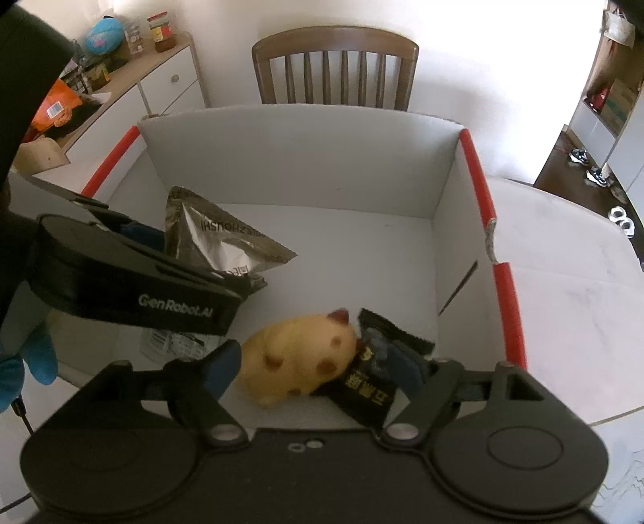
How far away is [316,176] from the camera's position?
246 mm

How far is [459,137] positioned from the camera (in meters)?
0.184

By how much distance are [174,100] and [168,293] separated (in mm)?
870

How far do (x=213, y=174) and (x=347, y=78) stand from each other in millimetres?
708

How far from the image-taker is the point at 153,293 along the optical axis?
3.44 inches

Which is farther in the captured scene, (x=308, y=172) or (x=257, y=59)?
(x=257, y=59)

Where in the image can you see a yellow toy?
(298, 359)

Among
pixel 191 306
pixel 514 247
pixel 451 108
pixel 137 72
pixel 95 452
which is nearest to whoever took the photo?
pixel 95 452

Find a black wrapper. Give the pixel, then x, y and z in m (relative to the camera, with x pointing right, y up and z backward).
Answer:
(374, 387), at (0.036, -0.067, -0.171)

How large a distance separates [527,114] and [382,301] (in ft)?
3.279

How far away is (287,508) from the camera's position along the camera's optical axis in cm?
3.7

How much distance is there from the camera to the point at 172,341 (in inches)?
8.11

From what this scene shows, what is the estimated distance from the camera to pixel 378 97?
2.522ft

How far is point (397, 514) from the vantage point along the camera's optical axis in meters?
0.035

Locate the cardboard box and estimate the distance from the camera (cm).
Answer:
(306, 161), 23.3 cm

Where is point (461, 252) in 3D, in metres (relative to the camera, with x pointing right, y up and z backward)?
(0.097, 0.016, -0.185)

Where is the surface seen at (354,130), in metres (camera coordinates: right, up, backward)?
(0.028, 0.107, -0.201)

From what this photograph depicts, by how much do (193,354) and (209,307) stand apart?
115mm

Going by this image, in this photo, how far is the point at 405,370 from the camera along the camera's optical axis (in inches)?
4.14

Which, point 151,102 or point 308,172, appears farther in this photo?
point 151,102
